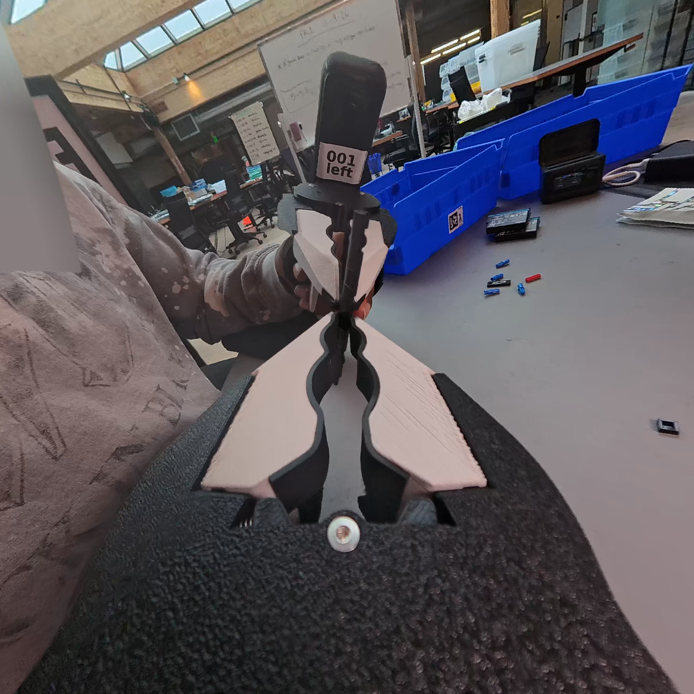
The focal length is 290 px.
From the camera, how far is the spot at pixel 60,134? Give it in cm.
56.3 centimetres
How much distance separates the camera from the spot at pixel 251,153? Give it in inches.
84.2 inches
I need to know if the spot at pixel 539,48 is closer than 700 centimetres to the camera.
yes
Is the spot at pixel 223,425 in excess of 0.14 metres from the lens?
no
